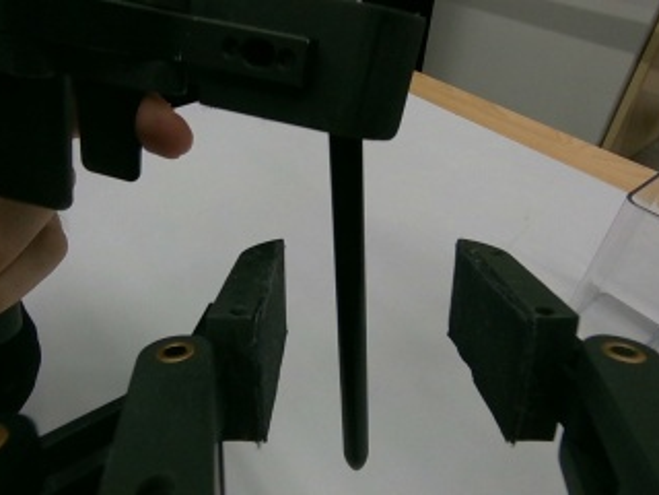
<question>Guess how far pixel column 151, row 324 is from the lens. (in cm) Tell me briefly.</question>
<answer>Pixel column 151, row 324 lies at roughly 27.5 cm from the camera.</answer>
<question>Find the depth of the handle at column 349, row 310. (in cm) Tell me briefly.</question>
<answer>The handle at column 349, row 310 sits 8.9 cm from the camera.</answer>
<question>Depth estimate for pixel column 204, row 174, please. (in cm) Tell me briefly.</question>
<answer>From the lens, pixel column 204, row 174 is about 39.8 cm away.</answer>
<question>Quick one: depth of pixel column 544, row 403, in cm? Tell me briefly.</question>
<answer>The estimated depth of pixel column 544, row 403 from the camera is 7.6 cm.</answer>
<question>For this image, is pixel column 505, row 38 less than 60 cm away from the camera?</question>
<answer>no</answer>
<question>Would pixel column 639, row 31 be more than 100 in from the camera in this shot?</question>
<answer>no</answer>
